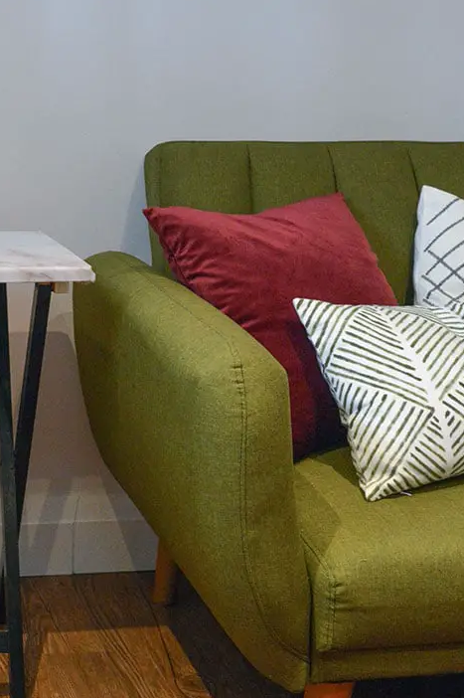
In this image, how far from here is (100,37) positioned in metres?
2.23

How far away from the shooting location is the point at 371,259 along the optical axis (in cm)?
194

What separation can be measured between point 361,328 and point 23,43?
36.6 inches

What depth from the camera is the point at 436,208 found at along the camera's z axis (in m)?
2.08

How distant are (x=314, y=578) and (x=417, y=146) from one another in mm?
1003

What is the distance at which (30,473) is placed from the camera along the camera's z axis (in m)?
2.34

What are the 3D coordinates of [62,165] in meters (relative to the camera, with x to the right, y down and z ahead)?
(-0.32, -0.34, 2.26)

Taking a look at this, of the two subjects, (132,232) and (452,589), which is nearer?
(452,589)

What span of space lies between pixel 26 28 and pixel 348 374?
99 centimetres

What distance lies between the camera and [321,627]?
1.45m

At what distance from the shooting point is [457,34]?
2.36 meters

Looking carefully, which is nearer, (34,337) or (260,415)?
(260,415)

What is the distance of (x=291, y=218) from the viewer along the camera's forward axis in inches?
76.2

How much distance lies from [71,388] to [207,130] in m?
0.56

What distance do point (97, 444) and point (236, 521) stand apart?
2.48ft

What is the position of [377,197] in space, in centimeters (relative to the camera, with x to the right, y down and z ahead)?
(26, -27, 212)

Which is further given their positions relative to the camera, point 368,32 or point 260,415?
point 368,32

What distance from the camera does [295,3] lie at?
2.29 meters

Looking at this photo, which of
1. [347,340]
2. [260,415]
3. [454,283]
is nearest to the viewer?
[260,415]

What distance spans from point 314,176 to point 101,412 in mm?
559

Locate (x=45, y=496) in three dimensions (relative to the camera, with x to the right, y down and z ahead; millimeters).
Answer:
(-363, 286, 2350)

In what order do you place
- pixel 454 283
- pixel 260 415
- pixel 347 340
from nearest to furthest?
pixel 260 415, pixel 347 340, pixel 454 283

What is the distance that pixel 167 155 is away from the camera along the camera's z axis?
210 cm
